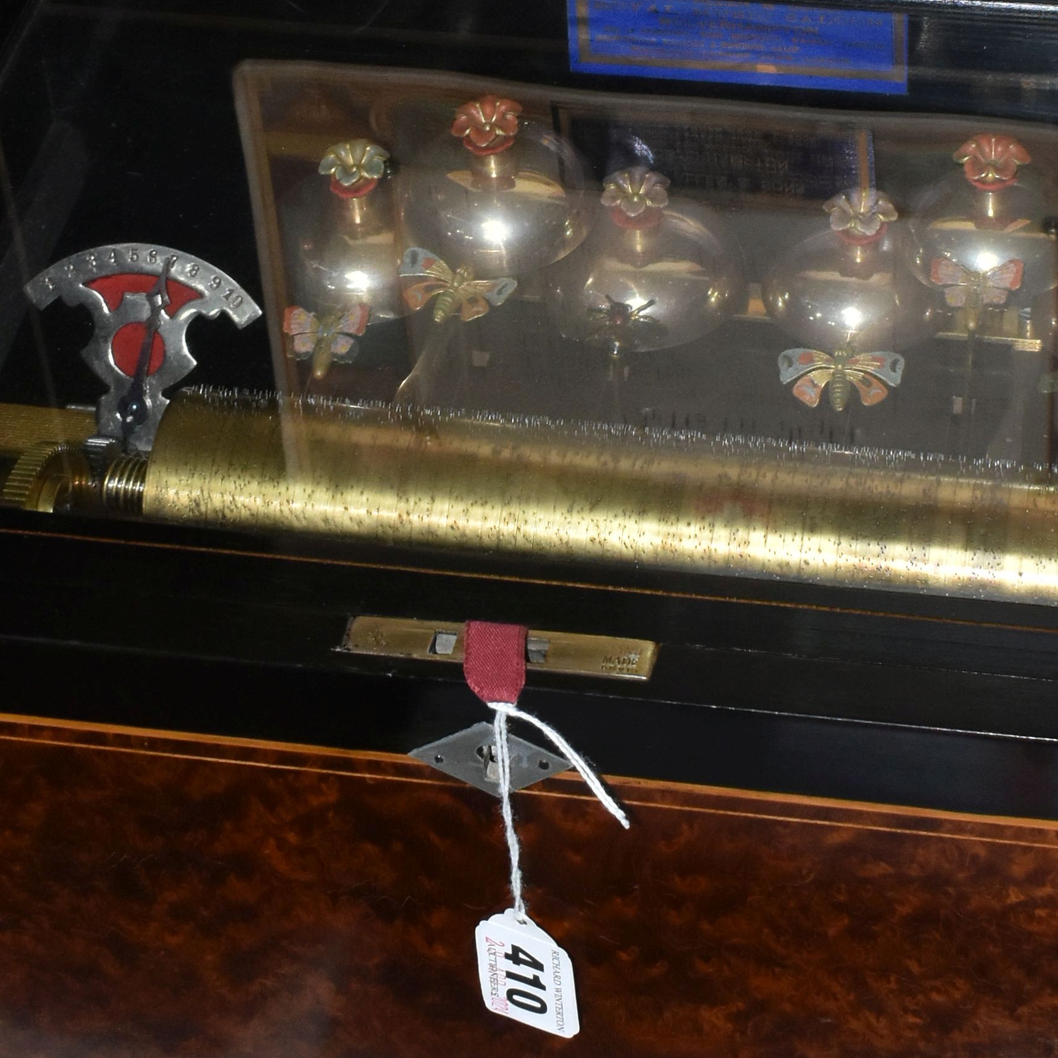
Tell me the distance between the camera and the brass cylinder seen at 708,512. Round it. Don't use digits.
one hundred twenty-three centimetres
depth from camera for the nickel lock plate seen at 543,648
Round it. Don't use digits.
one hundred fourteen centimetres
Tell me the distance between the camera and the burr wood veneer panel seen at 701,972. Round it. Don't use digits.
one hundred seventeen centimetres
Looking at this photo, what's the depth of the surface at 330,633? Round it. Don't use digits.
one hundred fifteen centimetres
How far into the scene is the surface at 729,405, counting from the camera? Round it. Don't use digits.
one hundred twenty-eight centimetres
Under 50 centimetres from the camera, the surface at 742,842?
no
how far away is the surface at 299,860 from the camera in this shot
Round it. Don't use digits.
one hundred eighteen centimetres
